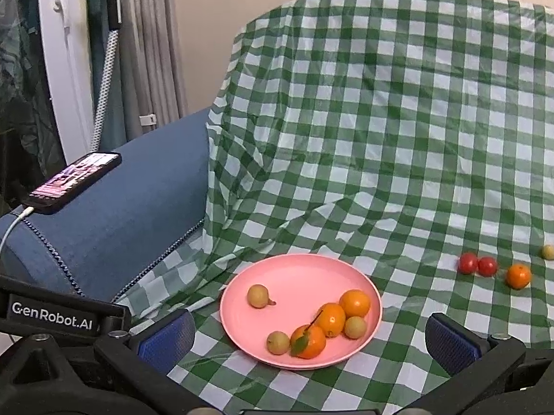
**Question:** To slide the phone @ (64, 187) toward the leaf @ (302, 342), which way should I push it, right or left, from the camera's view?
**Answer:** right

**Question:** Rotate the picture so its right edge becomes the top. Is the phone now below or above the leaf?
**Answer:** below

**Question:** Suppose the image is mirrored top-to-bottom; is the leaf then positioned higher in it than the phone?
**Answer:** yes

